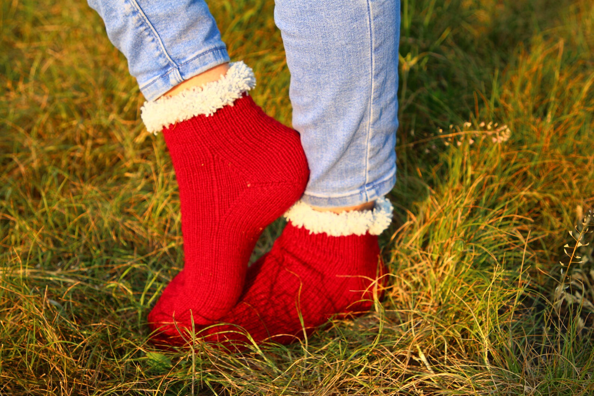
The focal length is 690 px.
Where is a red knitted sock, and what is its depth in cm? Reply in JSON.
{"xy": [221, 190], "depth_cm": 68.3}
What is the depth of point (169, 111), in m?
0.645
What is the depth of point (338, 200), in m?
0.678
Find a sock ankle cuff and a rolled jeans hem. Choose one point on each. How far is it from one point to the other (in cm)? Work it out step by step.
Sock ankle cuff: pixel (198, 99), depth ≈ 64.0 cm
Rolled jeans hem: pixel (354, 196), depth ≈ 67.2 cm
Difference across the image ≈ 17.4 cm
Depth difference = 67.2 − 64.0 = 3.2 cm
Total distance = √(difference across the image² + depth difference²) = √(17.4² + 3.2²) = 17.7 cm
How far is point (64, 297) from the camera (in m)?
0.721
